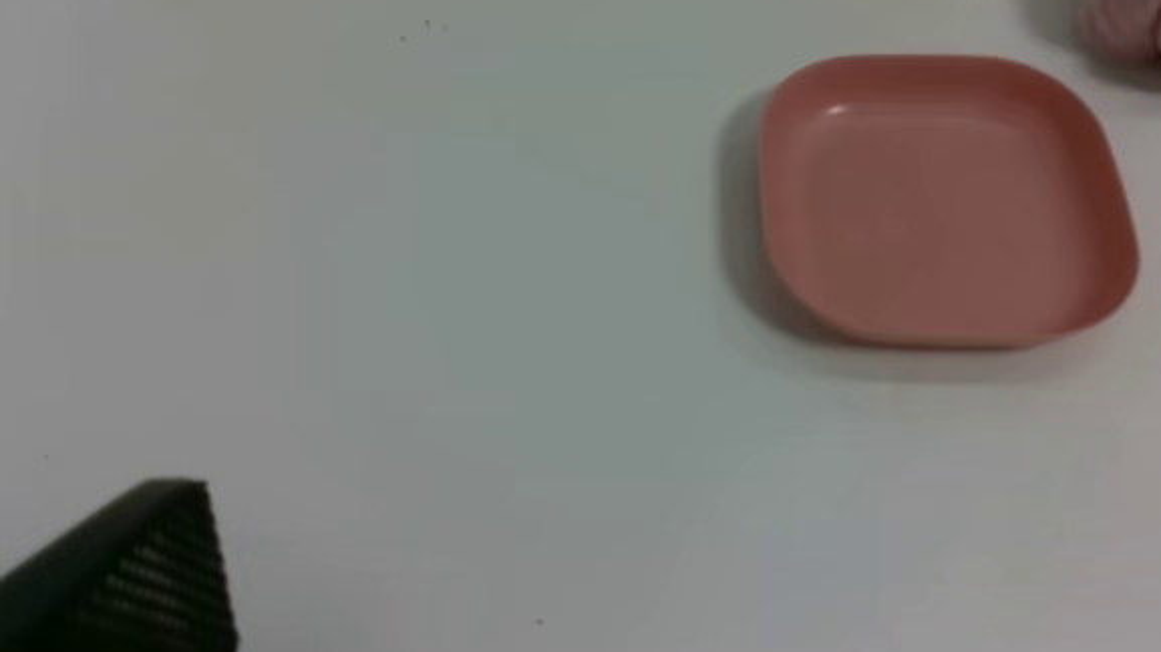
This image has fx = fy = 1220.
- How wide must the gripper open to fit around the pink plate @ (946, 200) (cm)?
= 13.2
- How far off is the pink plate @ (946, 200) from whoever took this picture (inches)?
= 18.3
